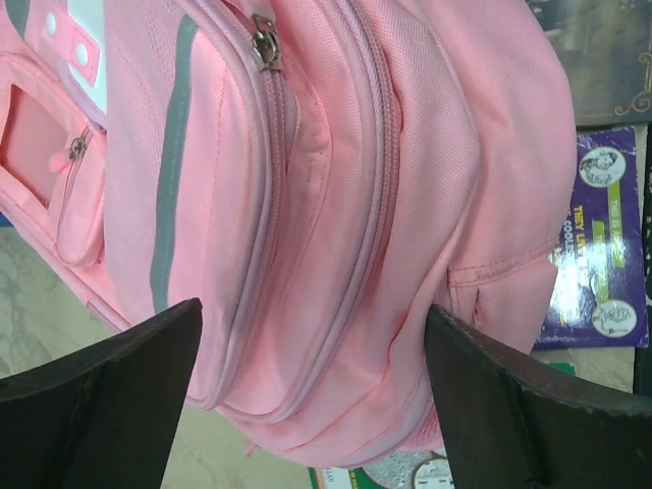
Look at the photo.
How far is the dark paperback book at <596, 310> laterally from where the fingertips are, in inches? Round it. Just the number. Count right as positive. 7
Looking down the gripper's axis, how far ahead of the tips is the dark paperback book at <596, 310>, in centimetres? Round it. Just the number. 5
